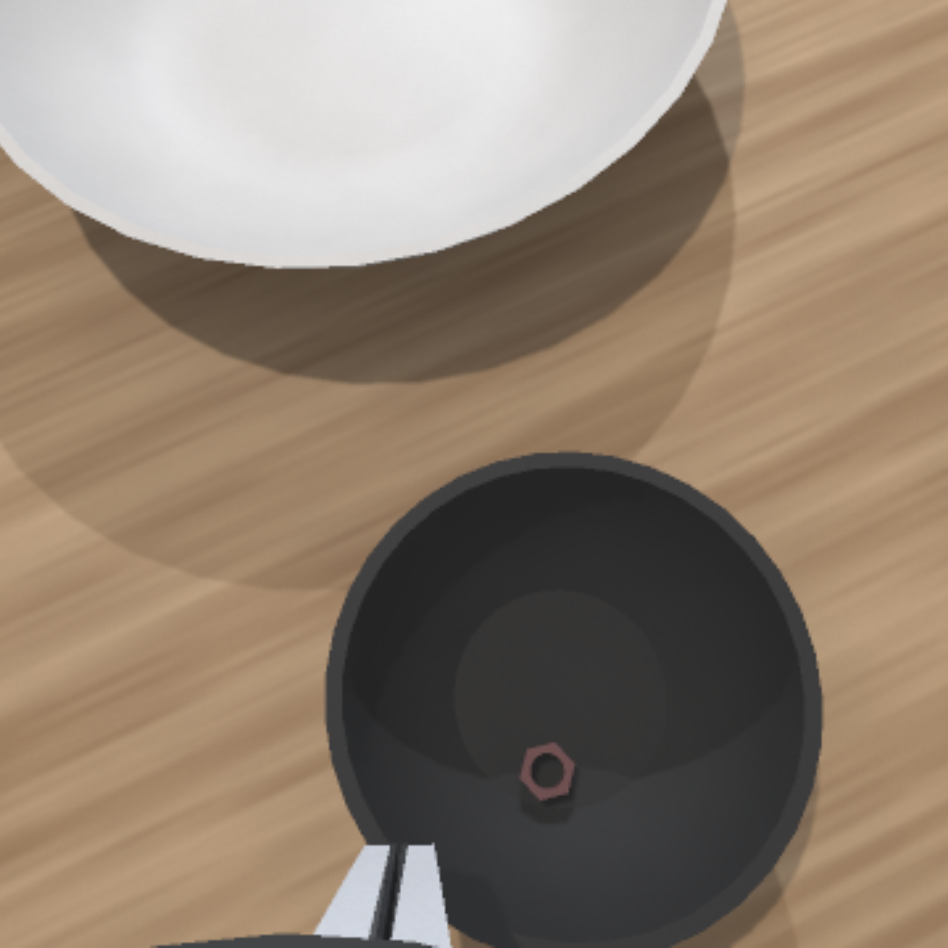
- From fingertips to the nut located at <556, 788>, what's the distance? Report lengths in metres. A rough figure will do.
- 0.04 meters.
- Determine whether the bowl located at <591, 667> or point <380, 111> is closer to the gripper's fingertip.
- The bowl located at <591, 667>.
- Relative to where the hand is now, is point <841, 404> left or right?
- Right.
